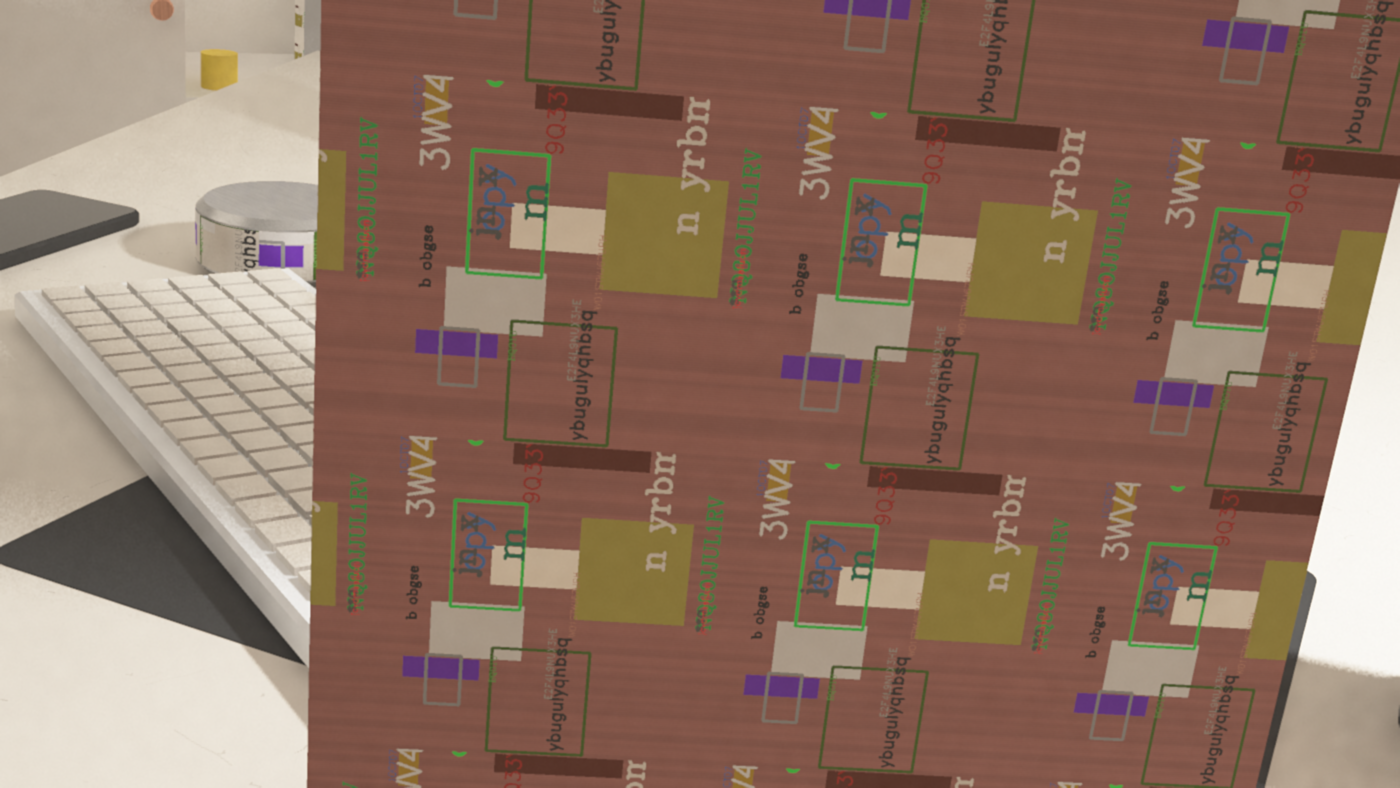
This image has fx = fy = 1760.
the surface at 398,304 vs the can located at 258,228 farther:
The can located at 258,228
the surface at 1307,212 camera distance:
0.320 metres
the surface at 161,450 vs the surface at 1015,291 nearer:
The surface at 1015,291
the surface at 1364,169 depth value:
0.318 metres
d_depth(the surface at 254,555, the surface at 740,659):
0.222 metres
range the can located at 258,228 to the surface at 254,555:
0.326 metres
